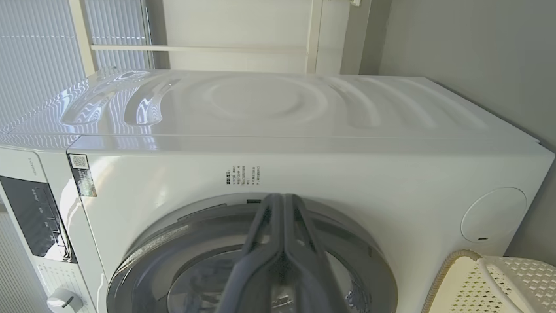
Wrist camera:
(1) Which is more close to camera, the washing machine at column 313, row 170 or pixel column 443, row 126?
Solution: The washing machine at column 313, row 170 sits closer.
